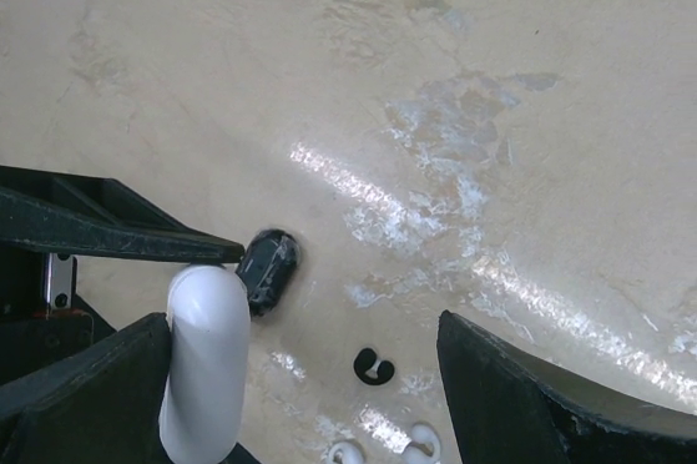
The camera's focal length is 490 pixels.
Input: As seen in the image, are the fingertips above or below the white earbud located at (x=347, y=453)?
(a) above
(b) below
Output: a
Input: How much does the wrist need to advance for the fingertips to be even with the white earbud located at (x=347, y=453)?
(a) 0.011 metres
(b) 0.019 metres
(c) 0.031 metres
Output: c
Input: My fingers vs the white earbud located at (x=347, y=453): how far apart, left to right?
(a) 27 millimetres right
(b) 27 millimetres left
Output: a
